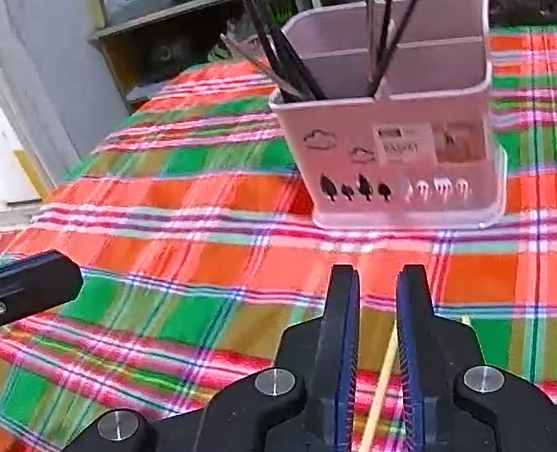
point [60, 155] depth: 150.4 centimetres
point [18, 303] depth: 17.9 centimetres
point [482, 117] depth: 28.2 centimetres
